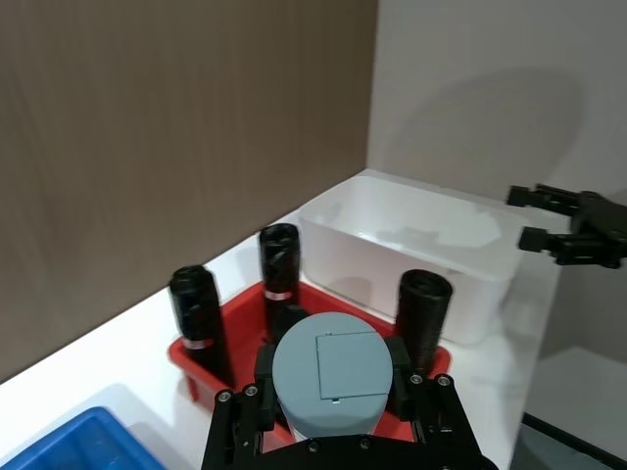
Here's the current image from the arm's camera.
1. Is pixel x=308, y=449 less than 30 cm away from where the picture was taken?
yep
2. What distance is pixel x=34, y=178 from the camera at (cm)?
Looks like 40.4 cm.
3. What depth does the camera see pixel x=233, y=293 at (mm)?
Roughly 583 mm.
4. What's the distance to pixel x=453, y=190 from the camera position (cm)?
About 92.7 cm.
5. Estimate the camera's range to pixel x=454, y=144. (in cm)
It's roughly 88.6 cm from the lens.
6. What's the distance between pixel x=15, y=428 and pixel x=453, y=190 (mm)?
Somewhere around 885 mm.
